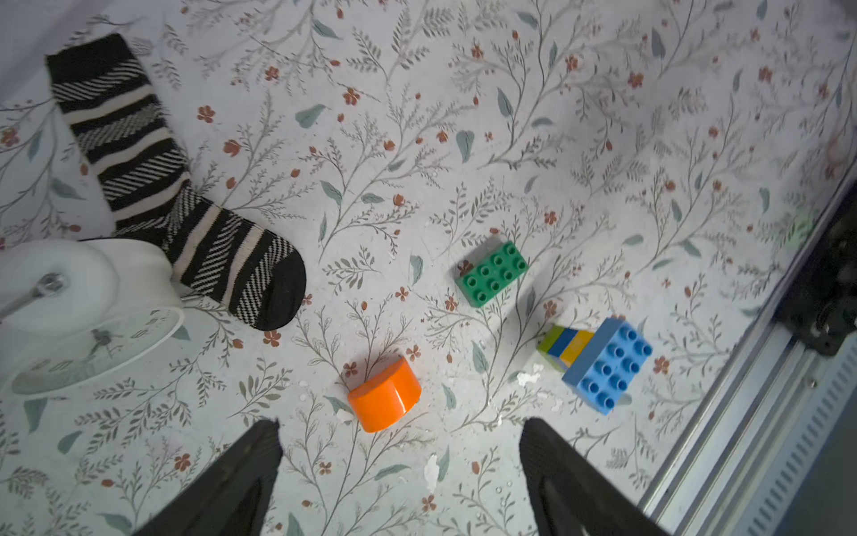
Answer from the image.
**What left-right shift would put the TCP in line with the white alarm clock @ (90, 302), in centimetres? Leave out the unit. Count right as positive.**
-17.7

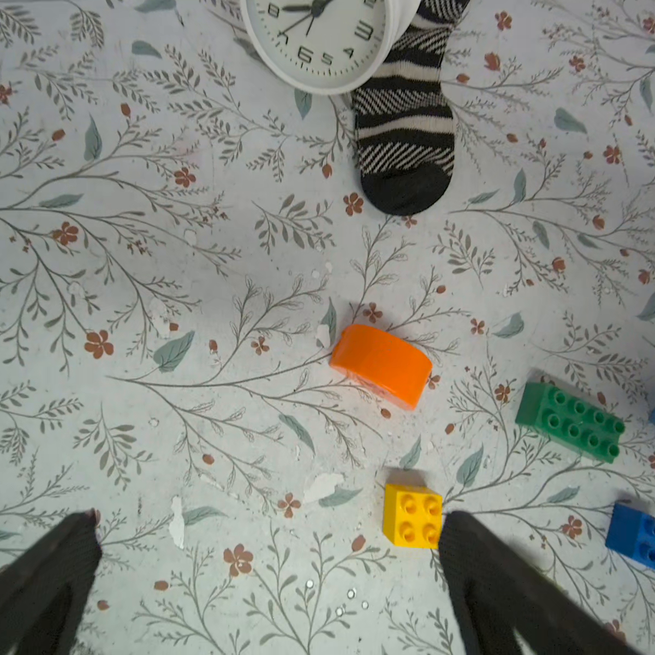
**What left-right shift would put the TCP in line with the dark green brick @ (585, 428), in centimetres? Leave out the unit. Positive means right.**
+21.6

